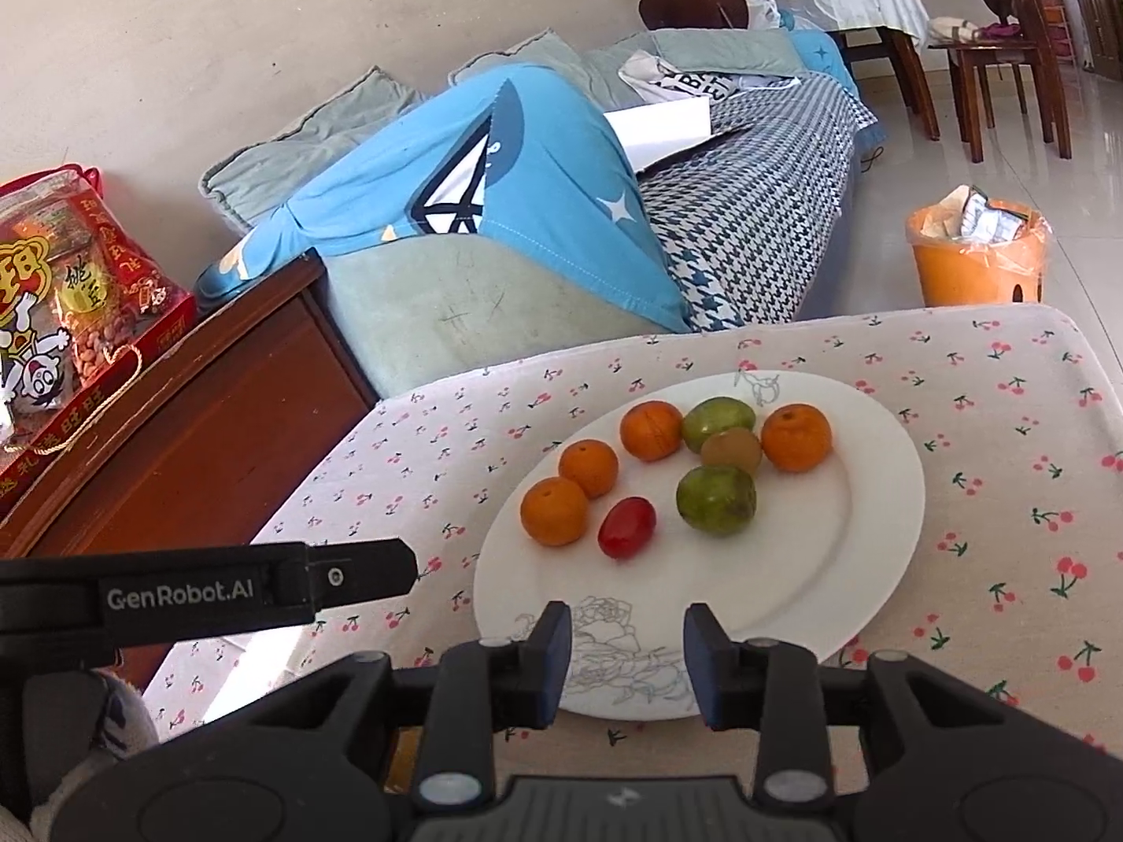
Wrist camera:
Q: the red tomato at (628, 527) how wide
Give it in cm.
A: My estimate is 2.9 centimeters.
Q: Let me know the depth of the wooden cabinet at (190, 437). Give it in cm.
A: Depth: 38.5 centimeters.
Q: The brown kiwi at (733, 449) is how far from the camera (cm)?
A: I'd estimate 25.1 centimeters.
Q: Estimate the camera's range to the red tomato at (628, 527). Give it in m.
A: Maybe 0.251 meters.
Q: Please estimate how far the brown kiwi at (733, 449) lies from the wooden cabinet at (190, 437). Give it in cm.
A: Somewhere around 42.3 centimeters.
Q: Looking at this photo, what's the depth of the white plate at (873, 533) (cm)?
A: Roughly 20.4 centimeters.
